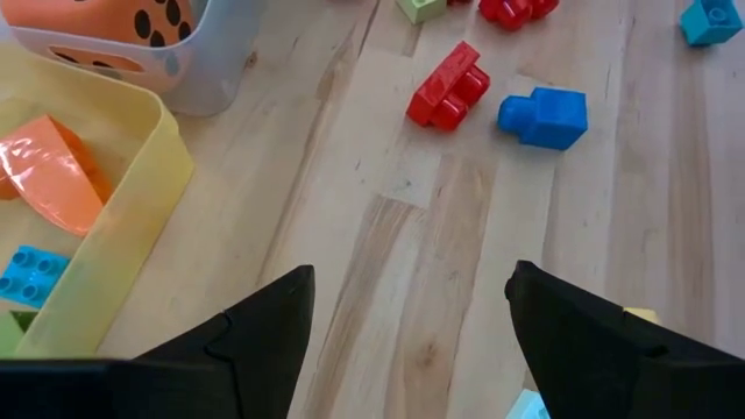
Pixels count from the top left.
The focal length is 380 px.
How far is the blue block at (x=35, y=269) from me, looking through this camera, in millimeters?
230 mm
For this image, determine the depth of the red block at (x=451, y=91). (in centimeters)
27.7 cm
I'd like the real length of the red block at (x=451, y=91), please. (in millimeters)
64 mm
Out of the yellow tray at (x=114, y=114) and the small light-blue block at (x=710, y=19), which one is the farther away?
the small light-blue block
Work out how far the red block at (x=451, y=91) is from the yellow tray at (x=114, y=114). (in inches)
9.6 in
